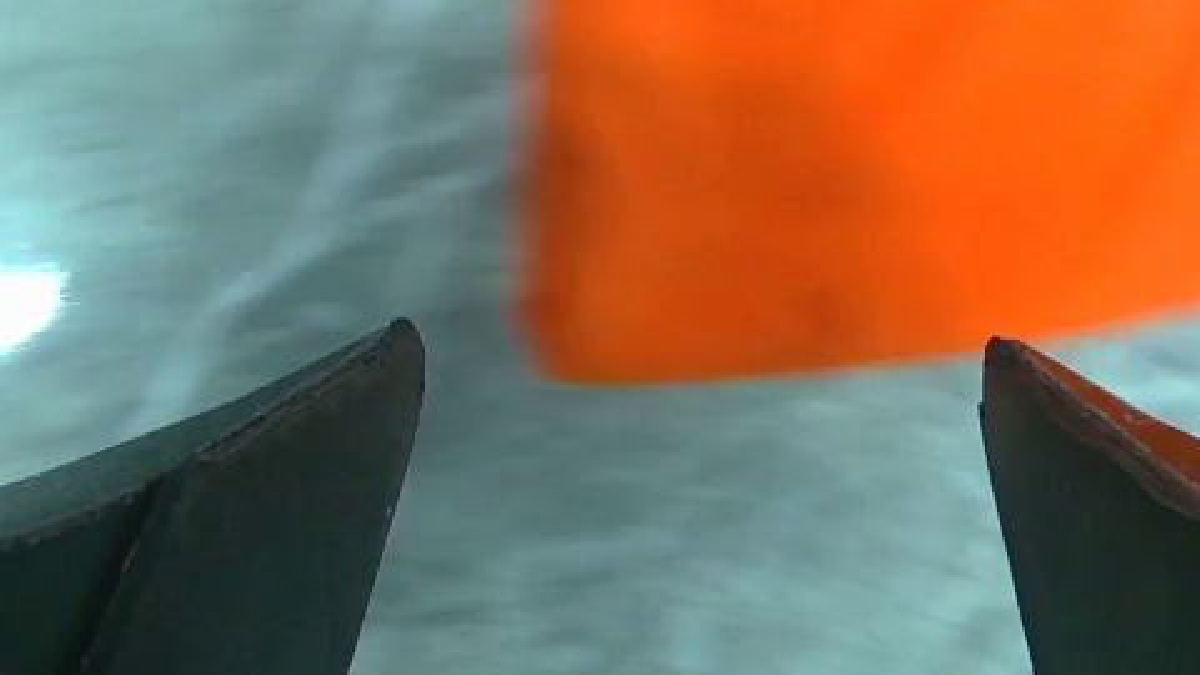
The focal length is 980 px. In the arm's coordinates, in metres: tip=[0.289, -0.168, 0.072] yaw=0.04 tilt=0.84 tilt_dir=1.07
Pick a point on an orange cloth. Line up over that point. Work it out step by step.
Orange cloth: pixel (931, 51)
Spot straight below the gripper: (566, 276)
Error right in the image ≈ 0.088 m
Error up in the image ≈ 0.046 m
Image right, in the arm's axes = (cos(yaw), sin(yaw)) = (cos(0.04), sin(0.04)) = (0.999, 0.040)
Image up, in the arm's axes = (-sin(yaw), cos(yaw)) = (-0.040, 0.999)
Move = error right · image right + error up · image up = 0.088 · (0.999, 0.040) + 0.046 · (-0.040, 0.999) = (0.086, 0.049) m
New position = tip + move = (0.289, -0.168) + (0.086, 0.049) = (0.375, -0.119) m
Distance to move = √(0.086² + 0.049²) = 0.099 m
Lined up before moving (within 0.02 m)? 0.099 ≥ 0.02, so no
